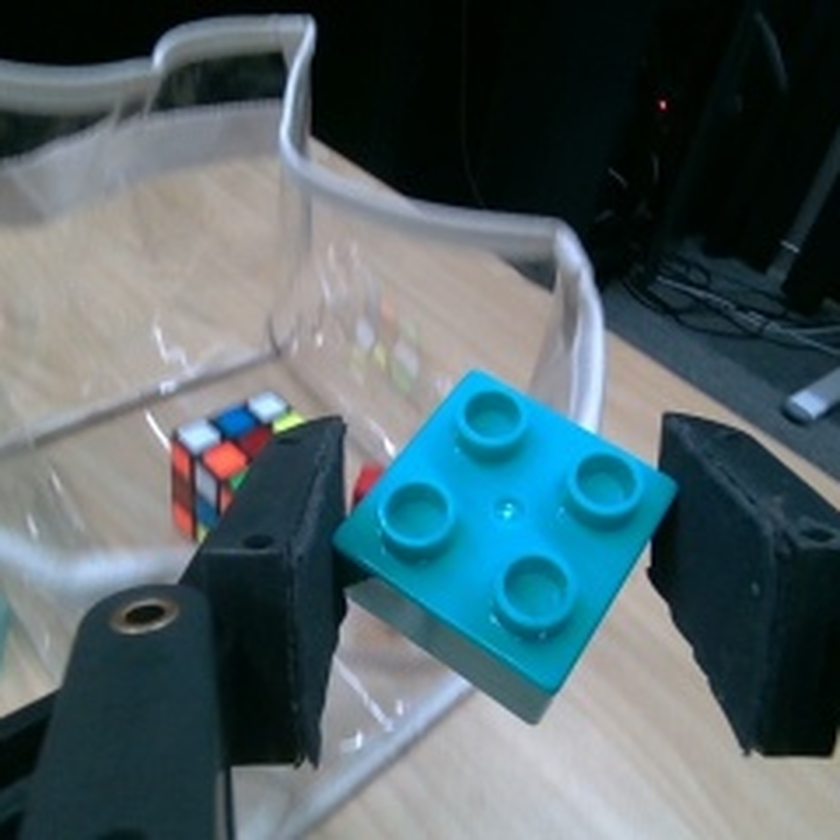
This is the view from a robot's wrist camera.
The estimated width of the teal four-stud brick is 30 mm.
